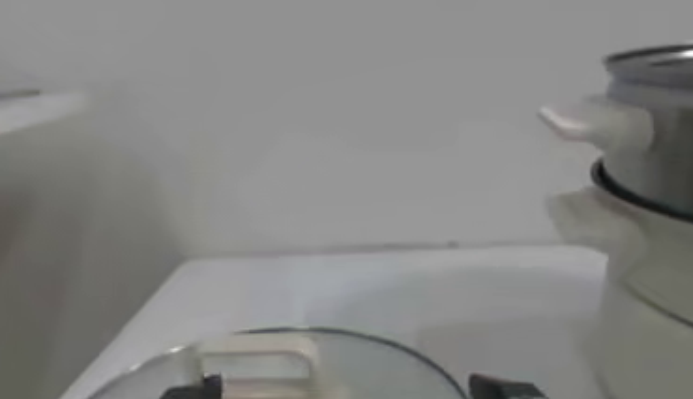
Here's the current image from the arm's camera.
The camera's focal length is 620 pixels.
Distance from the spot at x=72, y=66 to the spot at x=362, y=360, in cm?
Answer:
47.9 cm or so.
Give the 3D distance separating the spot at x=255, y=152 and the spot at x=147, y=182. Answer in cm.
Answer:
Around 13.7 cm.
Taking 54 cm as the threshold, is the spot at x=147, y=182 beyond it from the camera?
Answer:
yes
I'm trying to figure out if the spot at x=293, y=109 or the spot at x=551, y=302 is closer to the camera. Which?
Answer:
The nearer one is the spot at x=551, y=302.
